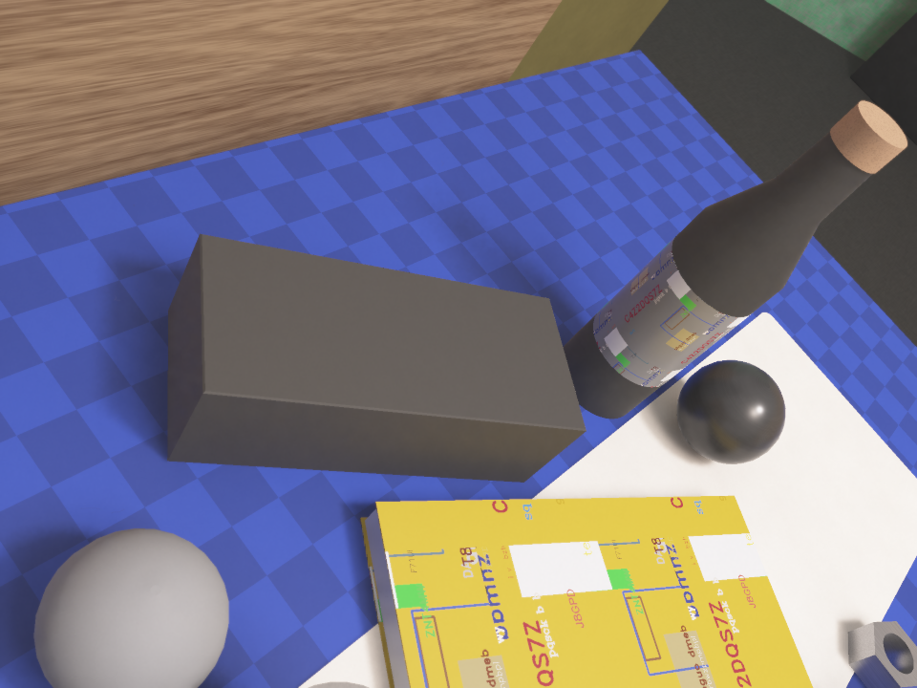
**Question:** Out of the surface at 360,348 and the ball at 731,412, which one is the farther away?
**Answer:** The ball at 731,412.

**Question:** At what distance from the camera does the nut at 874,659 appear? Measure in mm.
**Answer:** 519 millimetres.

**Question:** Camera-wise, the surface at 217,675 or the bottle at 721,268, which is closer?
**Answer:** The surface at 217,675.

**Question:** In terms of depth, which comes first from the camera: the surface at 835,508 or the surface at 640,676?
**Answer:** The surface at 640,676.

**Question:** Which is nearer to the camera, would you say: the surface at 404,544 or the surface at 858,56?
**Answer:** The surface at 404,544.

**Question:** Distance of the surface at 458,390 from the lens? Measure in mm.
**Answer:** 418 millimetres.

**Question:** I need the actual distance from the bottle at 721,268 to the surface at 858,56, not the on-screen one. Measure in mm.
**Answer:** 3187 millimetres.

